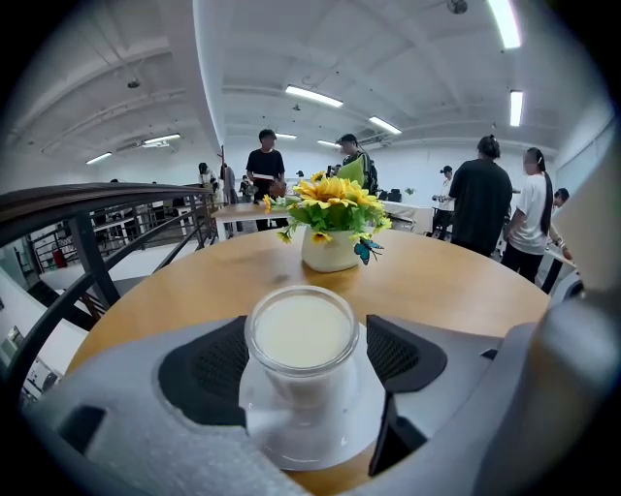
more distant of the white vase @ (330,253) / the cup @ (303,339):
the white vase
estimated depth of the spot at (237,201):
231.4 centimeters
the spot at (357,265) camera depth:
29.3 centimeters
